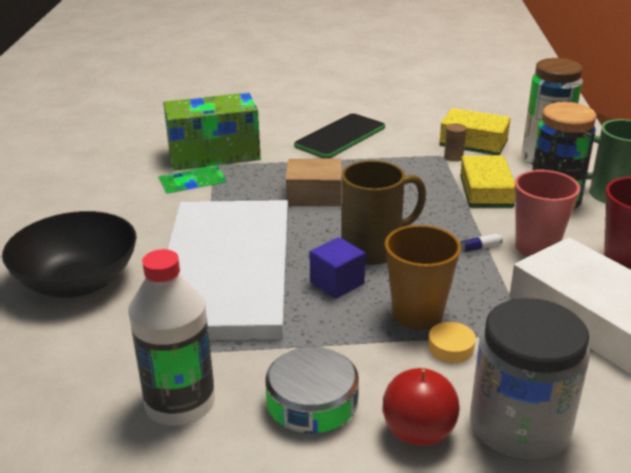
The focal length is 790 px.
### i need the depth for the cap at (452, 342)
Use millimeters.
The distance between the camera and the cap at (452, 342) comes out to 779 millimetres.

### How far is the cup at (542, 214) from the spot at (77, 352) (millimeters)?
Going straight from the cup at (542, 214) to the spot at (77, 352) covers 523 millimetres.

### The box at (212, 131) from the cap at (452, 342), distance (millimeters)?
The cap at (452, 342) lies at a distance from the box at (212, 131) of about 501 millimetres.

### Would the cup at (542, 214) be more than 1500 millimetres from the camera in this shot?
No

### Distance of the spot at (75, 444) from the lens (millimeters)?
The spot at (75, 444) sits 692 millimetres from the camera.

### depth from camera for the box at (212, 131)
Use millimeters.
Along the camera's viewing axis, the box at (212, 131) is 1110 millimetres out.

### Which is the closer of the two, the spot at (222, 324) or the spot at (507, 184)?
Of the spot at (222, 324) and the spot at (507, 184), nearest the camera position is the spot at (222, 324).

